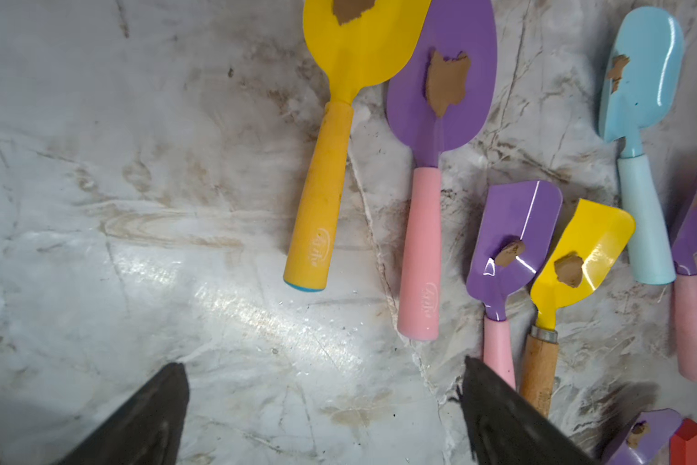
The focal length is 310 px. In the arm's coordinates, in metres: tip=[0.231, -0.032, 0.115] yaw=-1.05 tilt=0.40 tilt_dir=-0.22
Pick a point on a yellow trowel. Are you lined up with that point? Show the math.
Yellow trowel: at (365, 11)
Going straight down, the gripper lands at: (284, 273)
Gap right in the image ≈ 0.051 m
Gap up in the image ≈ 0.135 m
Image right, in the arm's axes = (cos(yaw), sin(yaw)) = (cos(-1.05), sin(-1.05)) = (0.498, -0.867)
Image up, in the arm's axes = (-sin(yaw), cos(yaw)) = (0.867, 0.498)
Move = gap right · image right + gap up · image up = 0.051 · (0.498, -0.867) + 0.135 · (0.867, 0.498) = (0.142, 0.023) m
New position = tip + move = (0.231, -0.032) + (0.142, 0.023) = (0.373, -0.009) m
Length of the move = √(0.142² + 0.023²) = 0.144 m
Lined up (within 0.02 m)? 0.144 ≥ 0.02, so no
